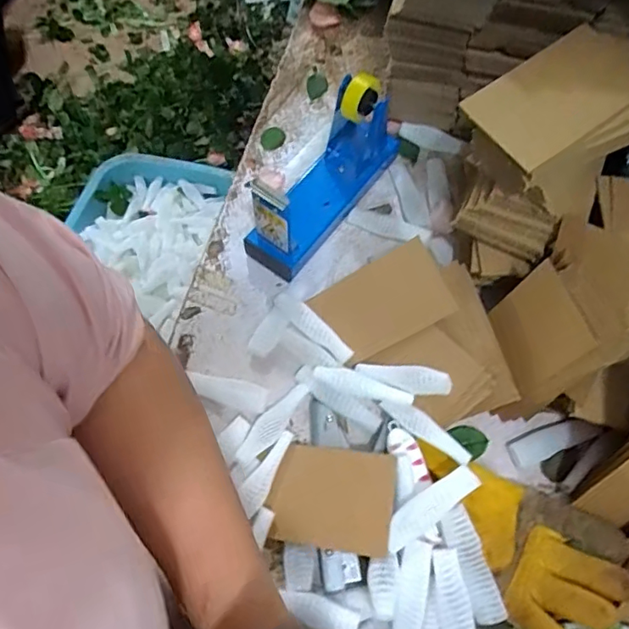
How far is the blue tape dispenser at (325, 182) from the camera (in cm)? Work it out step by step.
Edges: (386, 98), (251, 258)
Real size ≈ 21.2 cm
Size in pixels = √((386 - 251)² + (258 - 98)²) = 209 px
Focal length ≈ 540 px
Distance from the camera = focal length · real size / size in pixels = 540 · 21.2 / 209 = 54.8 cm
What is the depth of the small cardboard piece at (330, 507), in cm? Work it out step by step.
Edges: (270, 489), (394, 508)
Real size ≈ 10.7 cm
Size in pixels = √((394 - 270)² + (508 - 489)²) = 125 px
Distance from the camera = focal length · real size / size in pixels = 540 · 10.7 / 125 = 46.2 cm
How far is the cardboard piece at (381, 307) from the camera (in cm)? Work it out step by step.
Edges: (331, 328), (439, 266)
Real size ≈ 12.8 cm
Size in pixels = √((439 - 331)² + (328 - 266)²) = 125 px
Distance from the camera = focal length · real size / size in pixels = 540 · 12.8 / 125 = 55.3 cm
